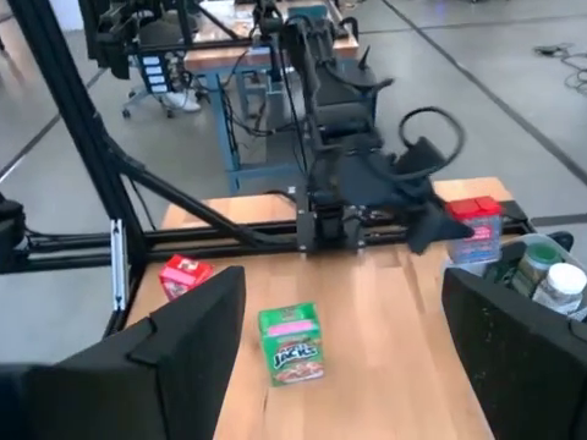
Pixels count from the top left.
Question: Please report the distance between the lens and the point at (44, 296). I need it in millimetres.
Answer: Close to 1886 mm.

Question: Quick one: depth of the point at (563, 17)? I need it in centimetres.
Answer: I'd estimate 451 cm.

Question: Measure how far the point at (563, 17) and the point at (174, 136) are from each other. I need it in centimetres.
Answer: About 470 cm apart.

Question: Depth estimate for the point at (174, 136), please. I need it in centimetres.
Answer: The depth is 297 cm.

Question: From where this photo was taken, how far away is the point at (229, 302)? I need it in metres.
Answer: It's roughly 0.09 m from the lens.

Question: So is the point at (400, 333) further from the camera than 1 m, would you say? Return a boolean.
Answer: false

